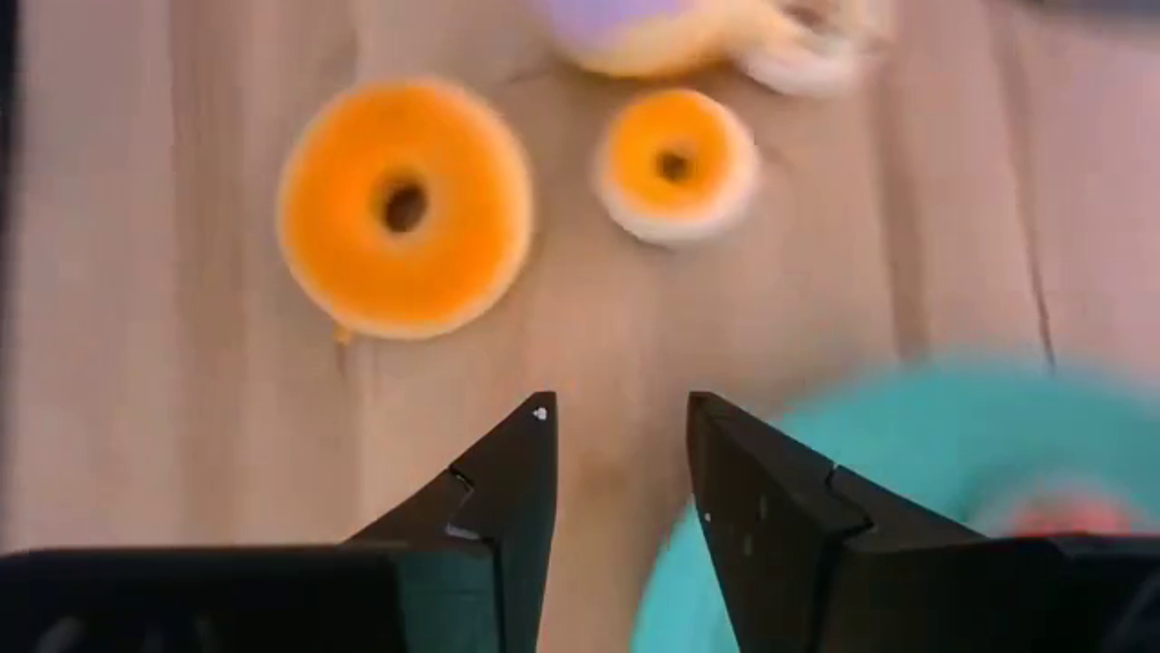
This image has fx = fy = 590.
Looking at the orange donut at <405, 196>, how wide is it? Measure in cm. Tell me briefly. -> From the image, the width of the orange donut at <405, 196> is estimated at 7.5 cm.
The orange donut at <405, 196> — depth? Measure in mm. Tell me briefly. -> Looking through the camera, the orange donut at <405, 196> is about 181 mm away.
